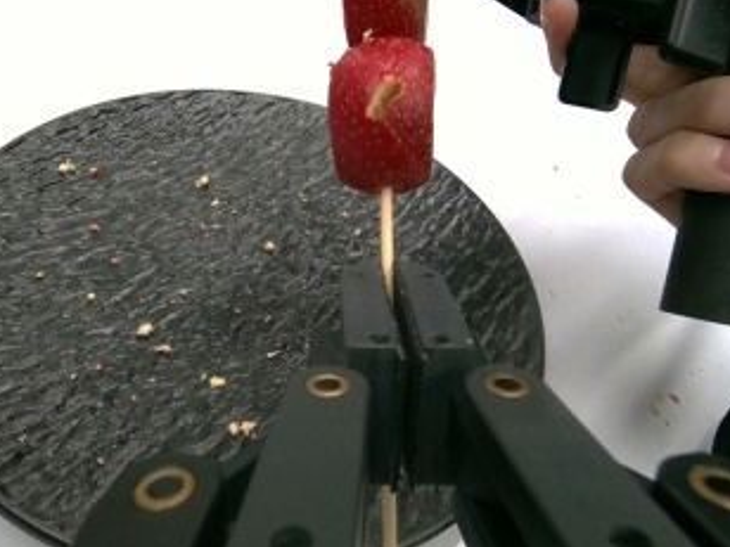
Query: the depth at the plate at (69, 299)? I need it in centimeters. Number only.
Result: 15.8
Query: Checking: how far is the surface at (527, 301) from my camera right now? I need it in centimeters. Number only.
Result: 19.8
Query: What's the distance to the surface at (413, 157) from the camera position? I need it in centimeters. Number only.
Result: 9.8
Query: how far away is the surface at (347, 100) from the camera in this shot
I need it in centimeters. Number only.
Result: 9.6
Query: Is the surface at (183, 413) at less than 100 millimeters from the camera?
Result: no
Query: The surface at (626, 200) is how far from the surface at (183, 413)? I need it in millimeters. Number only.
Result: 276
